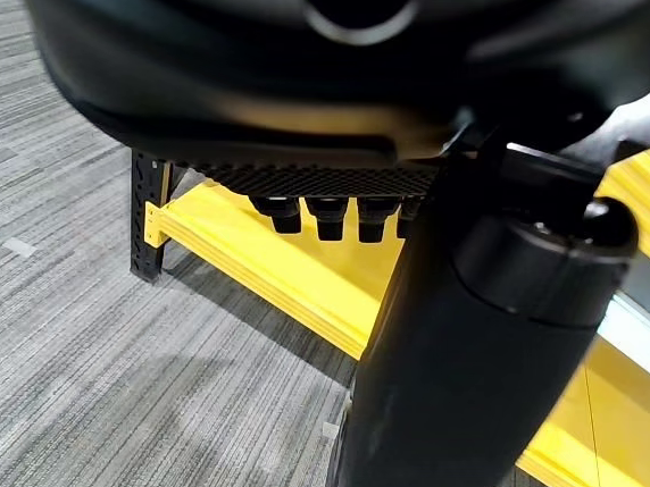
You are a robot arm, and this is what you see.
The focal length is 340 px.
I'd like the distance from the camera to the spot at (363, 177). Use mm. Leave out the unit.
78
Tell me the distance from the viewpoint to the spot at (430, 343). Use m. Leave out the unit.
0.066
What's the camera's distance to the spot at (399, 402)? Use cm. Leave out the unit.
7.6
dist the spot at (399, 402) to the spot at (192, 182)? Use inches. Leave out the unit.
22.9
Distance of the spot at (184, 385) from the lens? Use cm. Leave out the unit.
57.7
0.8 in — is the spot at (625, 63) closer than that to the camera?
No.
